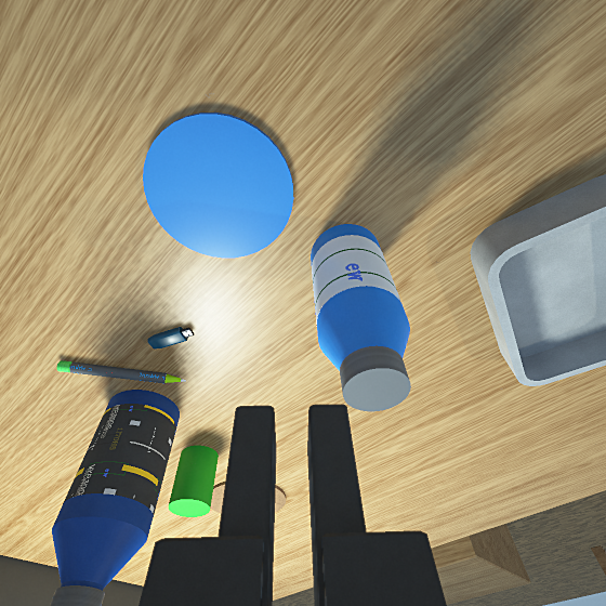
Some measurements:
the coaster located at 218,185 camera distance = 22 centimetres.
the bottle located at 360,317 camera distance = 17 centimetres.
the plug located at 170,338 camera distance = 29 centimetres.
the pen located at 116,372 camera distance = 31 centimetres.
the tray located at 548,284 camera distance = 27 centimetres.
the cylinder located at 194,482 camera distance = 36 centimetres.
